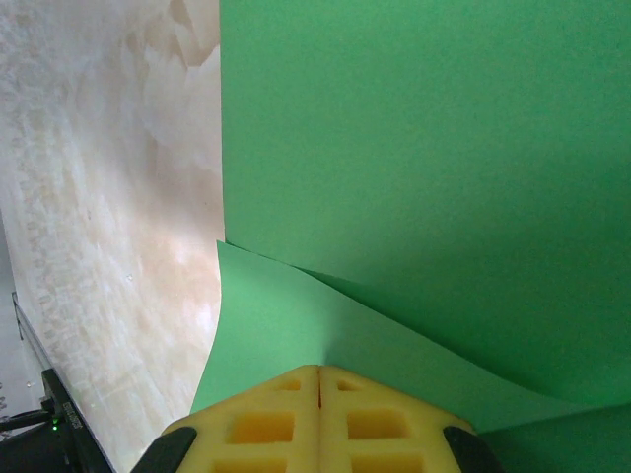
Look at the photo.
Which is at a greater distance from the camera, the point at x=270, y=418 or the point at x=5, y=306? the point at x=5, y=306
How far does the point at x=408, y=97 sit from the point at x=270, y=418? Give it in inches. 2.5 in
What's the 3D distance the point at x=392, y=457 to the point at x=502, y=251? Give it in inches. 1.4 in
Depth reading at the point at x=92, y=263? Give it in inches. 9.0 in
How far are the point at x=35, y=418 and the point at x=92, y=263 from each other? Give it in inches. 9.6 in
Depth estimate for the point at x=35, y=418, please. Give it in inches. 14.3 in
